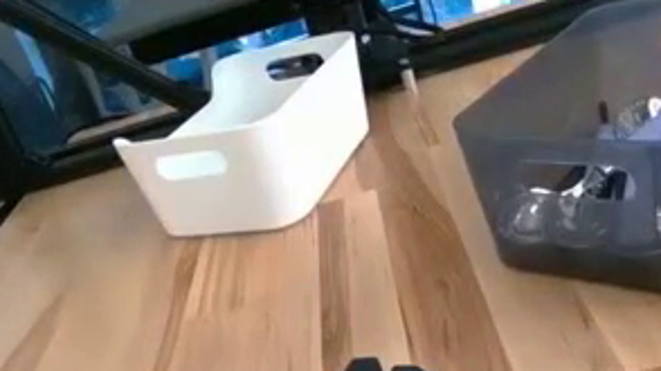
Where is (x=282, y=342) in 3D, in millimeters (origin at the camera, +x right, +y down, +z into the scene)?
(-26, 85, 386)

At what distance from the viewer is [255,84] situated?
665 millimetres

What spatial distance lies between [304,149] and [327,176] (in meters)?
0.040

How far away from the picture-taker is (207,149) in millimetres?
488

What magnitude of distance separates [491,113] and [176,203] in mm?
243

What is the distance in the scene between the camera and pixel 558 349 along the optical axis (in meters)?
0.320

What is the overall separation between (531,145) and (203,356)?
20.7cm

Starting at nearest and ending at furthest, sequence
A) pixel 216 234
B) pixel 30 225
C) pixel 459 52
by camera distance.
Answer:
pixel 216 234
pixel 30 225
pixel 459 52

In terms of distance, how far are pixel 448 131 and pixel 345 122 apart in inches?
3.24

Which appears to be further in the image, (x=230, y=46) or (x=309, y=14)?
(x=230, y=46)

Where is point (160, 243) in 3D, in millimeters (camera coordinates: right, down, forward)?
(-128, 45, 547)

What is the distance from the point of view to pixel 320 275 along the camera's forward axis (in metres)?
0.439

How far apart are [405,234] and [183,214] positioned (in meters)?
0.171

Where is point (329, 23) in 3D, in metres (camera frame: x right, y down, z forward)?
(-0.001, -0.150, 0.706)

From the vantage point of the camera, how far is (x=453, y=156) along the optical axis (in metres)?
0.538

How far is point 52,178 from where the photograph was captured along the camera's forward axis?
2.479 ft

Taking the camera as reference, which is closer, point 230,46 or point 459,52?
point 459,52

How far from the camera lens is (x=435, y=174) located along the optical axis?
1.705ft

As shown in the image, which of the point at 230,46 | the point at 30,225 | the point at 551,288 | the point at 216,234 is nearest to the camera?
the point at 551,288

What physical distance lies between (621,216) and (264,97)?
15.85 inches

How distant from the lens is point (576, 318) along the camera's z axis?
336mm

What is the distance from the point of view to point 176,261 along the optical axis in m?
0.515

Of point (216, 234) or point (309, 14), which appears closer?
point (216, 234)
